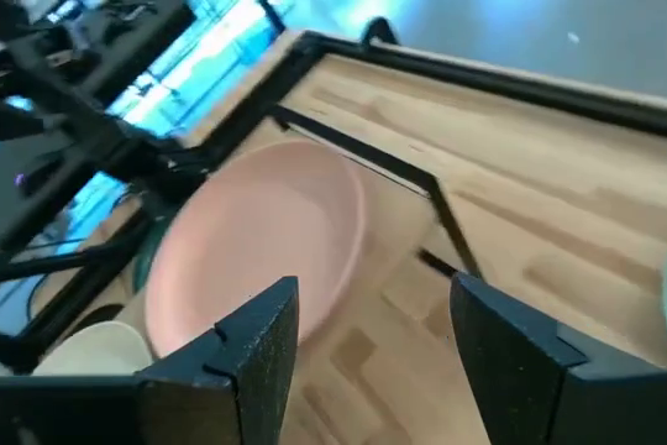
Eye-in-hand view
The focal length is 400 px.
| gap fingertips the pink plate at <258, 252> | 23 centimetres |
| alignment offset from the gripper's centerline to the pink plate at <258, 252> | 8 centimetres to the left, 8 centimetres down |
